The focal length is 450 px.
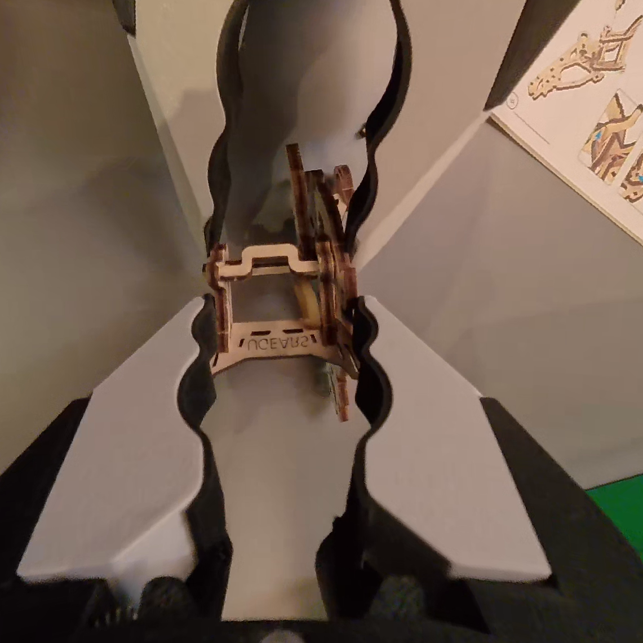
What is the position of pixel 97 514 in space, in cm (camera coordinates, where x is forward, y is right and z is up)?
(6.5, -3.4, -2.9)

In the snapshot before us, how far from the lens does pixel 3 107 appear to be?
0.138m

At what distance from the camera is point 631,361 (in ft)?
0.845

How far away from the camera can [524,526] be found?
0.069m

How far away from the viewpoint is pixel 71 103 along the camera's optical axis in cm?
14.4

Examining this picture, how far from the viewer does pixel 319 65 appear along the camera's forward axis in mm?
170

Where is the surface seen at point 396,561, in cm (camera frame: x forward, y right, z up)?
(6.9, 1.1, -3.7)

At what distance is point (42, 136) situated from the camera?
0.143 m

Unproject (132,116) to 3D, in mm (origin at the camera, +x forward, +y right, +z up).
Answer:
(151, -64, 68)

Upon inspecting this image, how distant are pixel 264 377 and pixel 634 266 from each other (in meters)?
0.195

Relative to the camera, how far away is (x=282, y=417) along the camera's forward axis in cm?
19.3

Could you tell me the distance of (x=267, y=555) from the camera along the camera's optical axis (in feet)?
0.668

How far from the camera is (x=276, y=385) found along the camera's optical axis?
189mm
